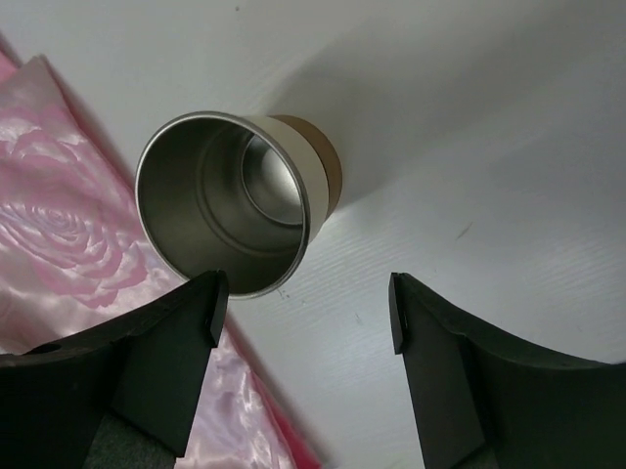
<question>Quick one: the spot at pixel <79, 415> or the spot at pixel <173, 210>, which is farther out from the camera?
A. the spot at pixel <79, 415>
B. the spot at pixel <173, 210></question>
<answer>B. the spot at pixel <173, 210></answer>
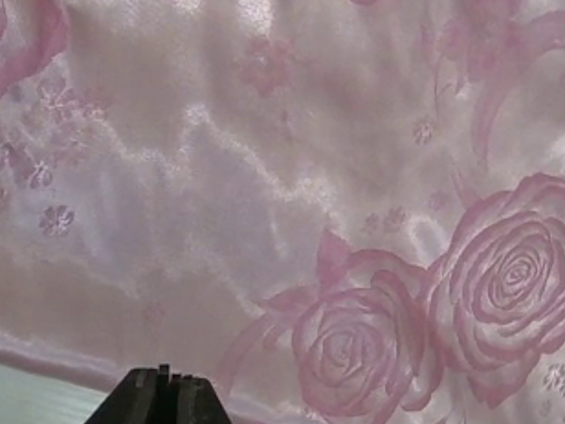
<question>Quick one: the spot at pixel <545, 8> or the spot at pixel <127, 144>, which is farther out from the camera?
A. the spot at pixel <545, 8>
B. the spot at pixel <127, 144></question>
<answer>A. the spot at pixel <545, 8></answer>
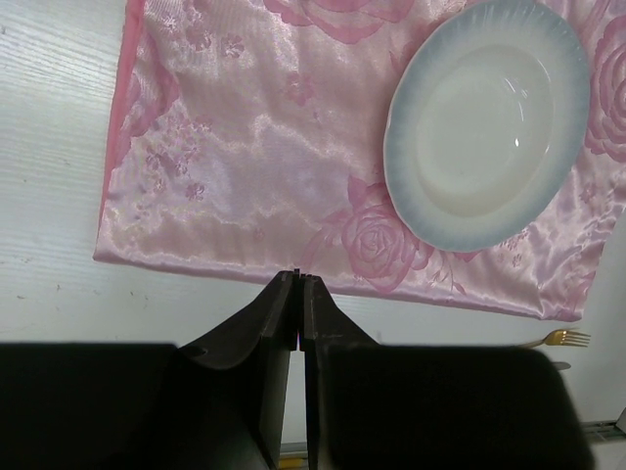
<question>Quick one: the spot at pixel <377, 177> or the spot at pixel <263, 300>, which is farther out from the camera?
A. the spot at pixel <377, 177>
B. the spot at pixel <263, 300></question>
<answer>A. the spot at pixel <377, 177></answer>
